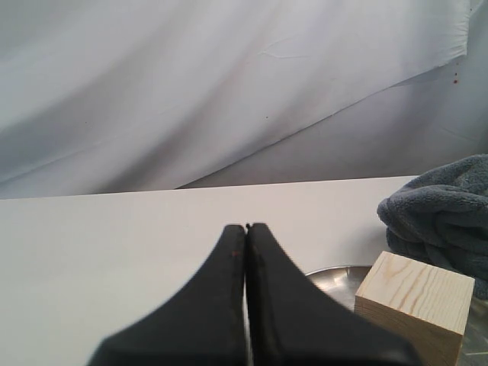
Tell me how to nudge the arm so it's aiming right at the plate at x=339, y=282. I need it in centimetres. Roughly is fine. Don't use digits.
eight centimetres right, fourteen centimetres down
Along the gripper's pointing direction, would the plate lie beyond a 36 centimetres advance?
nope
